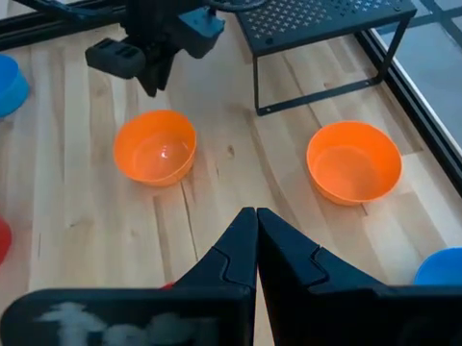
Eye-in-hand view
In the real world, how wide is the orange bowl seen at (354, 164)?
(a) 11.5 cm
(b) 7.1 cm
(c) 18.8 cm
a
